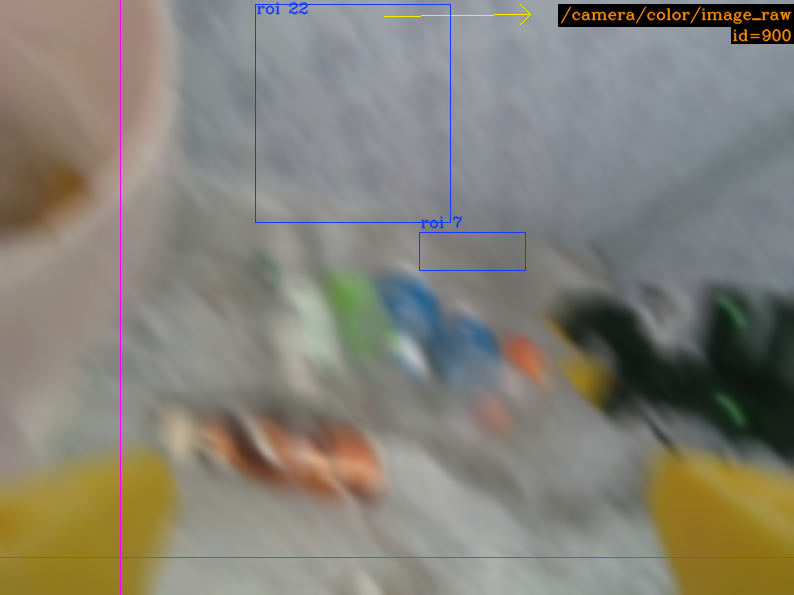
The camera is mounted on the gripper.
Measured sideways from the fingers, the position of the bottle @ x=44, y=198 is 18.8 cm left.
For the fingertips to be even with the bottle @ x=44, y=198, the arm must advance 17.4 cm.
